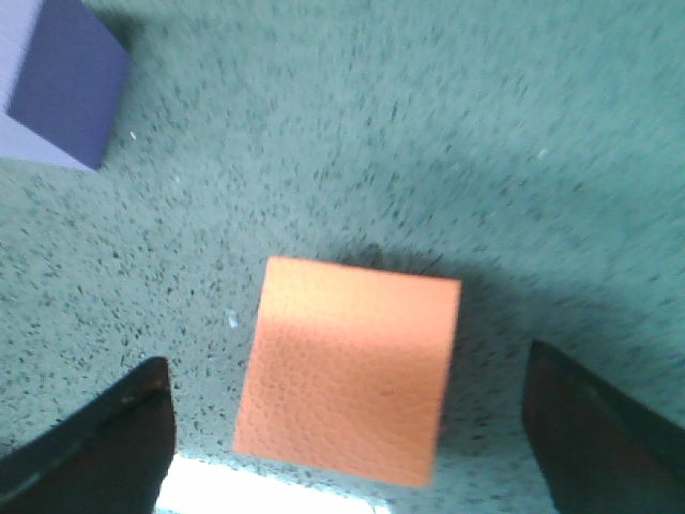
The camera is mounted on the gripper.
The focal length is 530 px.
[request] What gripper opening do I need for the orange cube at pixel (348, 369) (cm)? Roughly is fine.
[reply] 6cm
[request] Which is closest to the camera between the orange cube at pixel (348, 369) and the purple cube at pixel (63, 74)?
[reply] the orange cube
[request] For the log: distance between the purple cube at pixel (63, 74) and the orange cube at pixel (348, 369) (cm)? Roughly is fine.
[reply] 16cm
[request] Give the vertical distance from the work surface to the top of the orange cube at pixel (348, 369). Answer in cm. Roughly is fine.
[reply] 6cm
